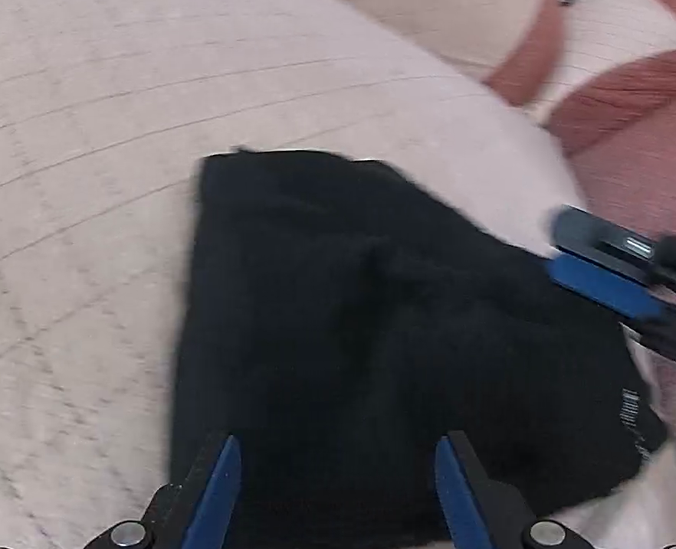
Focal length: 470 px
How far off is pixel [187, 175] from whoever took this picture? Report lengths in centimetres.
It's roughly 22.6 centimetres from the lens.
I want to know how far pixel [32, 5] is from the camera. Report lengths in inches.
About 8.7 inches.
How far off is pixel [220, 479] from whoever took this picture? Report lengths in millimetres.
The depth is 94 millimetres.
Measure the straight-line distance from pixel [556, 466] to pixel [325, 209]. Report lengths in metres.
Somewhere around 0.191 metres.
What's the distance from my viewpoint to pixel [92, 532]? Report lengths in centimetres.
I'd estimate 11.7 centimetres.
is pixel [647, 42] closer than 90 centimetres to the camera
yes
